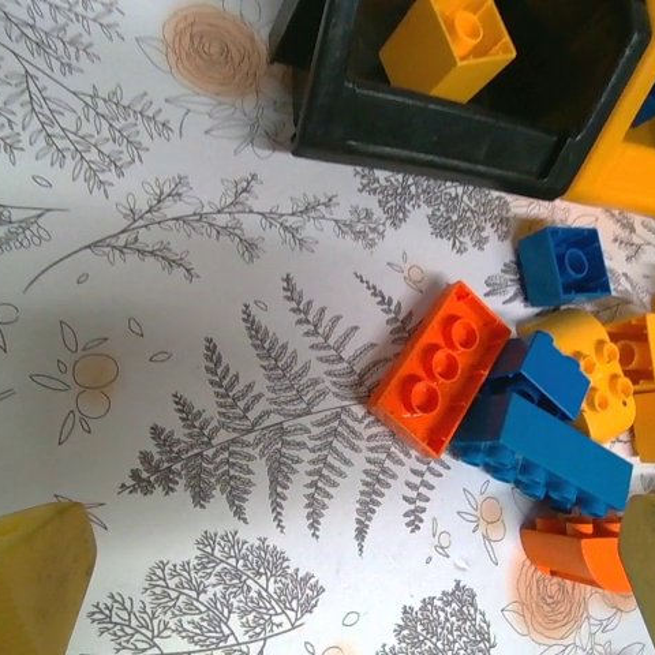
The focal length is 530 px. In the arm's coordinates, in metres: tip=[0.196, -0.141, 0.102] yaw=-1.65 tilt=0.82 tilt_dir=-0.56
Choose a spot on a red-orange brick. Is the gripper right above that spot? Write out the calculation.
Red-orange brick: pixel (440, 367)
Spot straight below the gripper: (233, 498)
Gap right in the image ≈ 0.077 m
Gap up in the image ≈ 0.046 m
Image right, in the arm's axes = (cos(yaw), sin(yaw)) = (cos(-1.65), sin(-1.65)) = (-0.079, -0.997)
Image up, in the arm's axes = (-sin(yaw), cos(yaw)) = (0.997, -0.079)
Move = gap right × image right + gap up × image up = 0.077 × (-0.079, -0.997) + 0.046 × (0.997, -0.079) = (0.040, -0.080) m
Target = tip + move = (0.196, -0.141) + (0.040, -0.080) = (0.236, -0.221) m
Distance to move = √(0.040² + (-0.080)²) = 0.089 m
Lined up (within 0.02 m)? 0.089 ≥ 0.02, so no
